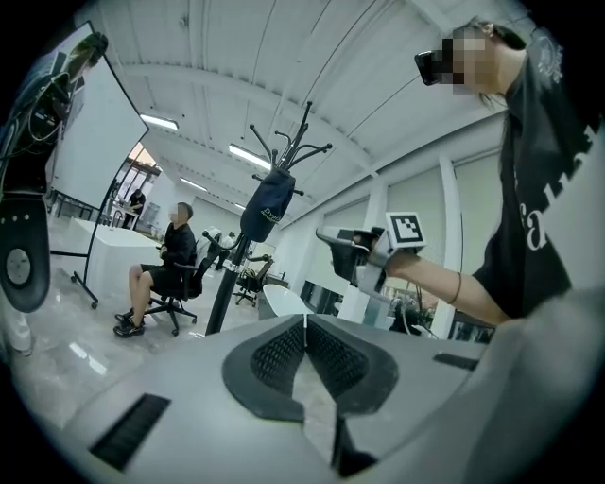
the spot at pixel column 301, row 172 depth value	2.840 metres.
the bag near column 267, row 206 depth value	0.440 metres.
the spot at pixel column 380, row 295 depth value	0.213 metres.
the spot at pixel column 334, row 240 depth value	0.260 metres.
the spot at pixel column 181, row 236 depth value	1.150 metres.
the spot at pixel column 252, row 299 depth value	3.068 metres.
